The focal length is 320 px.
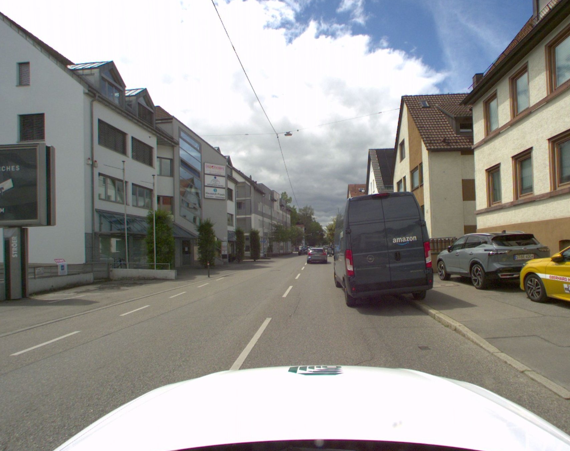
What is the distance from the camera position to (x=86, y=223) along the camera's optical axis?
19136 mm

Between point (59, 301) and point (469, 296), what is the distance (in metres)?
12.6

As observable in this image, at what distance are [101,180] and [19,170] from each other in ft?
37.7

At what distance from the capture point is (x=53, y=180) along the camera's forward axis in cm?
1249

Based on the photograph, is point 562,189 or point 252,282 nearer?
point 562,189

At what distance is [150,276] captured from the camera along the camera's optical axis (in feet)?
58.4

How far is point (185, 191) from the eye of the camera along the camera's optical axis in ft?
95.9

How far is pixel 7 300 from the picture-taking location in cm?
1194

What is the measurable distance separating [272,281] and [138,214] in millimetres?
13076

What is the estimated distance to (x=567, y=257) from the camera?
5.91 meters

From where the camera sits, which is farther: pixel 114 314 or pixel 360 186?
pixel 360 186

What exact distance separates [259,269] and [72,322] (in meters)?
17.4

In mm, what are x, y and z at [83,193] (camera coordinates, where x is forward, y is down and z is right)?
(19135, -1718, -11113)

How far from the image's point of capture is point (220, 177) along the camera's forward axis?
30.8 m

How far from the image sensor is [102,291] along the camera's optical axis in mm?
13657

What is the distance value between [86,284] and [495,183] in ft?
62.5

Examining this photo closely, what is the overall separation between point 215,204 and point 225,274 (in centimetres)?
1081

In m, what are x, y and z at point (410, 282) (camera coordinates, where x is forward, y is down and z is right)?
(7.22, 1.31, 2.92)

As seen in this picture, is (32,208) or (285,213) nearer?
(32,208)

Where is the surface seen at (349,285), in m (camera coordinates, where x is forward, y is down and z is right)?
(7.33, 1.37, 1.52)

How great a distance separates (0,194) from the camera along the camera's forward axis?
12.3m

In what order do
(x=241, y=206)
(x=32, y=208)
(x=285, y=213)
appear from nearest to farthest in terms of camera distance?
(x=32, y=208)
(x=241, y=206)
(x=285, y=213)

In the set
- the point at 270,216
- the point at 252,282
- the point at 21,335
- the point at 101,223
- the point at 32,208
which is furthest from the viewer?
the point at 270,216
